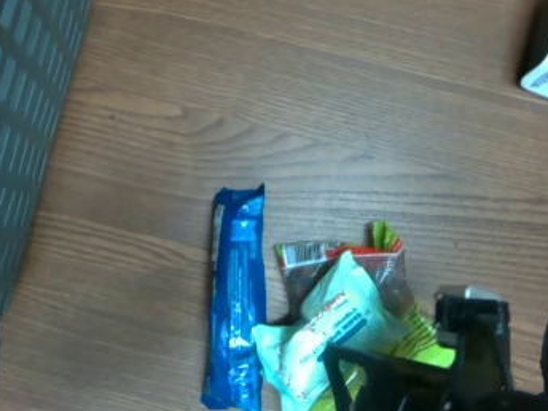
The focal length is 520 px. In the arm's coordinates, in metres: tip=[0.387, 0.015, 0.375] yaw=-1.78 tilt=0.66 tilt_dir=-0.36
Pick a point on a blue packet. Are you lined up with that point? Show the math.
Blue packet: pixel (238, 209)
Spot straight below the gripper: (212, 264)
Gap right in the image ≈ 0.020 m
Gap up in the image ≈ 0.046 m
Image right, in the arm's axes = (cos(yaw), sin(yaw)) = (cos(-1.78), sin(-1.78)) = (-0.208, -0.978)
Image up, in the arm's axes = (-sin(yaw), cos(yaw)) = (0.978, -0.208)
Move = gap right × image right + gap up × image up = 0.020 × (-0.208, -0.978) + 0.046 × (0.978, -0.208) = (0.041, -0.029) m
New position = tip + move = (0.387, 0.015) + (0.041, -0.029) = (0.428, -0.014) m
Distance to move = √(0.041² + (-0.029)²) = 0.050 m
Lined up (within 0.02 m)? 0.050 ≥ 0.02, so no
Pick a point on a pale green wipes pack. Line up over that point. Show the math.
Pale green wipes pack: pixel (348, 320)
Spot straight below the gripper: (212, 264)
Gap right in the image ≈ 0.105 m
Gap up in the image ≈ -0.040 m
Image right, in the arm's axes = (cos(yaw), sin(yaw)) = (cos(-1.78), sin(-1.78)) = (-0.208, -0.978)
Image up, in the arm's axes = (-sin(yaw), cos(yaw)) = (0.978, -0.208)
Move = gap right × image right + gap up × image up = 0.105 × (-0.208, -0.978) + (-0.040) × (0.978, -0.208) = (-0.061, -0.094) m
New position = tip + move = (0.387, 0.015) + (-0.061, -0.094) = (0.326, -0.079) m
Distance to move = √((-0.061)² + (-0.094)²) = 0.112 m
Already lined up (within 0.02 m)? 0.112 ≥ 0.02, so no
